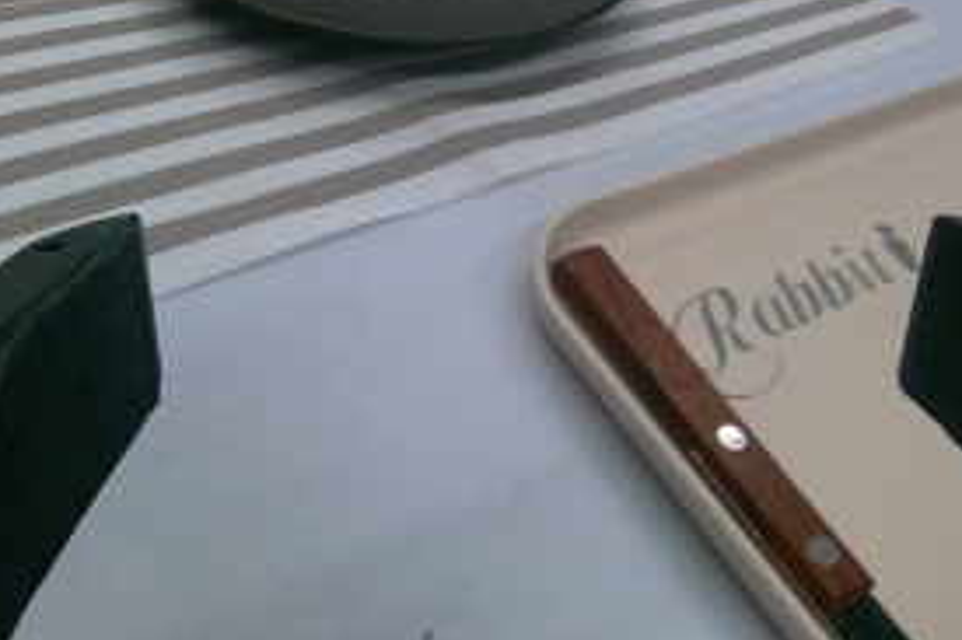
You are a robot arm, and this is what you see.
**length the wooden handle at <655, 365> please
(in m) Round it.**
approx. 0.09 m

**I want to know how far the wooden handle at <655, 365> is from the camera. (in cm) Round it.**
approx. 18 cm

